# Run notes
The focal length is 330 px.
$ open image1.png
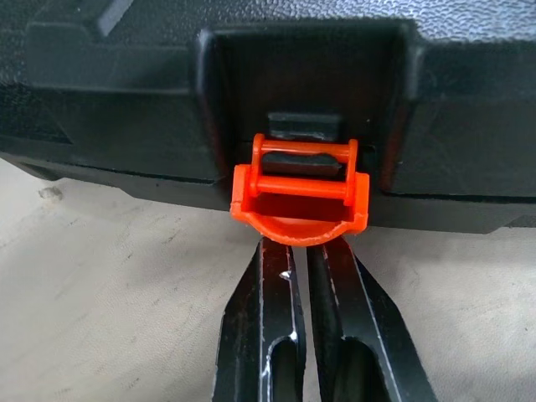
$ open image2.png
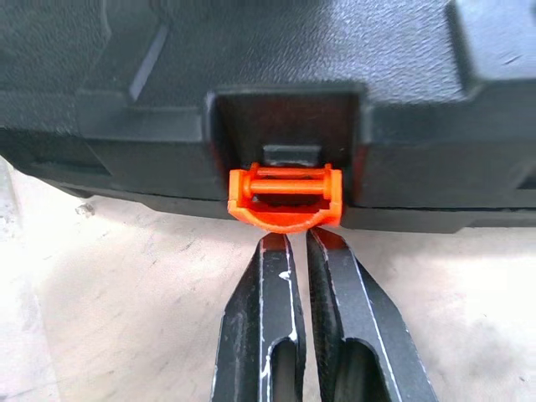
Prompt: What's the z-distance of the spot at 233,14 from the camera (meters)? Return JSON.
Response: {"value_m": 0.084}

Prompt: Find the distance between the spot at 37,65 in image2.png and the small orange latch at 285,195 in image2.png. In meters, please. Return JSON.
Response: {"value_m": 0.084}

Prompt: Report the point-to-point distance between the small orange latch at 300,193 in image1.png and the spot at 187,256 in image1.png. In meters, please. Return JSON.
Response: {"value_m": 0.056}

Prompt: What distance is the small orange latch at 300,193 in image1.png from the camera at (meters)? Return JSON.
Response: {"value_m": 0.068}

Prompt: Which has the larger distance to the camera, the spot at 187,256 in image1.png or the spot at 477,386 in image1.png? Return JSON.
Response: {"value": "spot at 187,256 in image1.png"}

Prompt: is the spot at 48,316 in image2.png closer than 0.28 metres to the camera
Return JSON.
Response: {"value": true}

